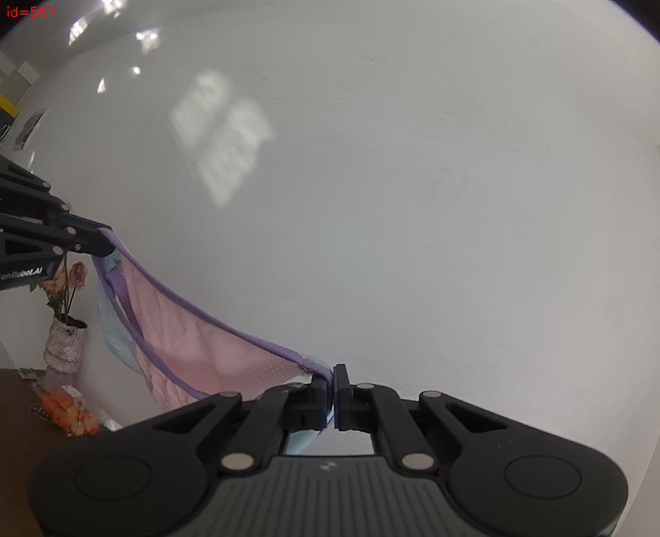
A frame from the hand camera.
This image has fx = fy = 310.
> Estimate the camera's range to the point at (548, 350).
About 61.2 centimetres.
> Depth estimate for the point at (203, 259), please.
About 71.7 centimetres.
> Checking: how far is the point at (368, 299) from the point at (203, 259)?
About 41.5 centimetres.
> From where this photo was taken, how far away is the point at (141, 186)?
About 78.1 centimetres.
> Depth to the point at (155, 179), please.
About 77.9 centimetres.
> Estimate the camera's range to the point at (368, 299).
About 66.9 centimetres.
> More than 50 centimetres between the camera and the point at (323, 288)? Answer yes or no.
Yes.
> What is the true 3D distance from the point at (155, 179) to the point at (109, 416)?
About 71.3 centimetres.
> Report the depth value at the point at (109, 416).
About 65.9 centimetres.
